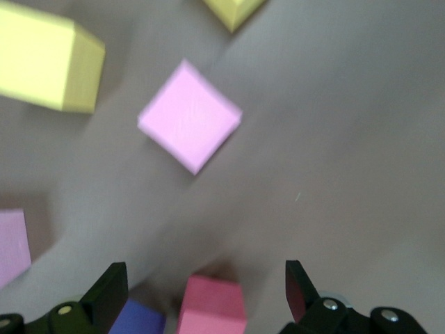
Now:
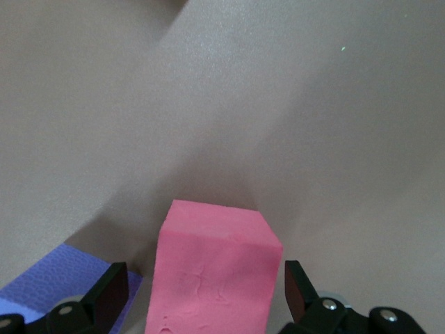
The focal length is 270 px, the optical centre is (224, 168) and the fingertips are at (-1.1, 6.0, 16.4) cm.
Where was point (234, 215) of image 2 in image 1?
[223, 291]
